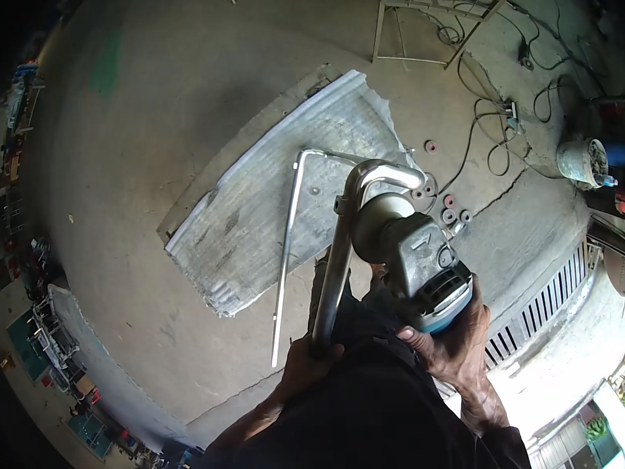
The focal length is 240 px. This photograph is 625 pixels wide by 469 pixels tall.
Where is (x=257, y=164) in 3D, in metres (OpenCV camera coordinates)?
(-0.166, -0.210, 0.690)

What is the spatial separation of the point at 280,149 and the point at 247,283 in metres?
0.45

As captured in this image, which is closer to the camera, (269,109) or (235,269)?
(269,109)

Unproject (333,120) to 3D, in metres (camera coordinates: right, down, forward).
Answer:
(0.054, -0.321, 0.618)

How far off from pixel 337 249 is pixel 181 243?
2.452 ft

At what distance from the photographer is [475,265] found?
122.4 centimetres

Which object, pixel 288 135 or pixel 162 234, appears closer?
pixel 288 135

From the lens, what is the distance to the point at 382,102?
1.800 ft

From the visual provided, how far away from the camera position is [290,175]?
0.68 meters

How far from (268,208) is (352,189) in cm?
50.2

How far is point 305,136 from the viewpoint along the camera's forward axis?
64.2 cm

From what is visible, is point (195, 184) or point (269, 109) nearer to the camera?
point (269, 109)

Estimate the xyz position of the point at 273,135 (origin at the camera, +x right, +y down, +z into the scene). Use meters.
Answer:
(-0.117, -0.289, 0.656)

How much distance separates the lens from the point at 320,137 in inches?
25.00

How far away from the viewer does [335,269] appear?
0.27m

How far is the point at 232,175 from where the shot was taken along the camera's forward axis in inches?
27.97

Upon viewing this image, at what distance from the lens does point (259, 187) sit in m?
0.70

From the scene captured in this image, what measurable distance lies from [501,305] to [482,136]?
1.11 metres

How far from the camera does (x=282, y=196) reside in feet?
2.30

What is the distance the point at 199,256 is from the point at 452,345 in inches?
32.69

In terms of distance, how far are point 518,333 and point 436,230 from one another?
2144mm
